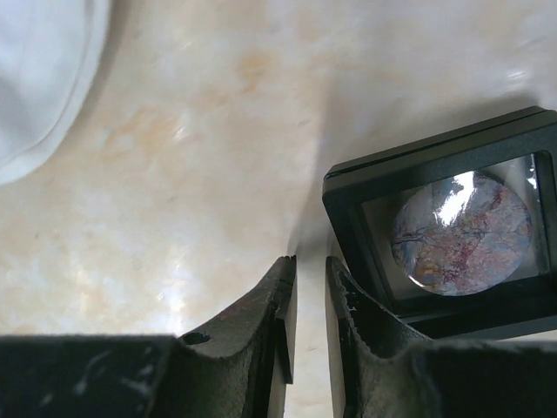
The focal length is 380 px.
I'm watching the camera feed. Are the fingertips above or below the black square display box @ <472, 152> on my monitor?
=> below
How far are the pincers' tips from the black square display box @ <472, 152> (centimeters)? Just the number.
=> 7.4
